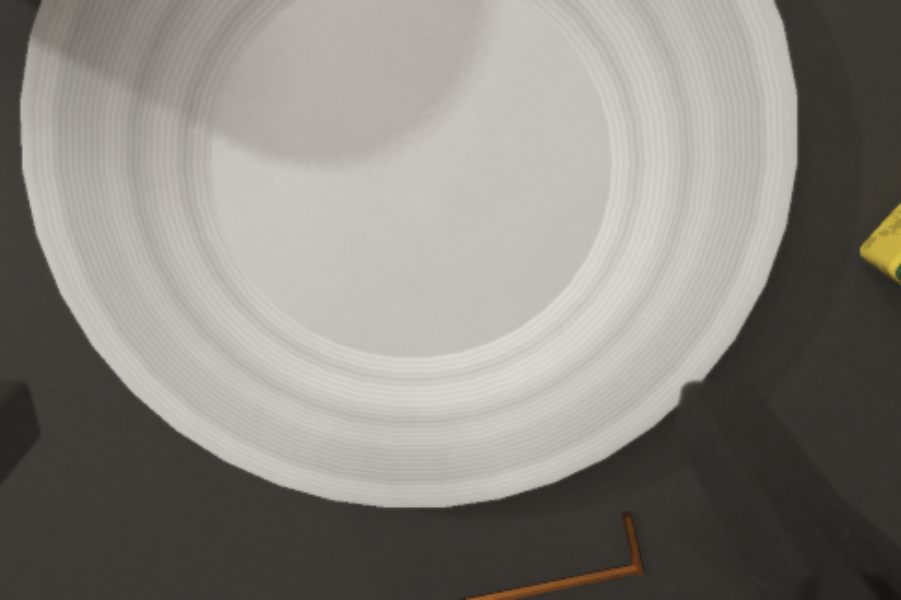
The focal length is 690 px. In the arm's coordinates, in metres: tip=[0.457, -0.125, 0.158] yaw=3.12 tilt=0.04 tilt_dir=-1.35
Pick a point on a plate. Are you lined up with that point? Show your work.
Plate: pixel (408, 171)
Going straight down, the gripper lands at: (393, 206)
Error right in the image ≈ 0.005 m
Error up in the image ≈ 0.011 m
Image right, in the arm's axes = (cos(yaw), sin(yaw)) = (cos(3.12), sin(3.12)) = (-1.000, 0.022)
Image up, in the arm's axes = (-sin(yaw), cos(yaw)) = (-0.022, -1.000)
Move = error right · image right + error up · image up = 0.005 · (-1.000, 0.022) + 0.011 · (-0.022, -1.000) = (-0.005, -0.011) m
Goal = tip + move = (0.457, -0.125) + (-0.005, -0.011) = (0.452, -0.136) m
Length of the move = √((-0.005)² + (-0.011)²) = 0.012 m
Lined up (within 0.02 m)? 0.012 < 0.02, so yes
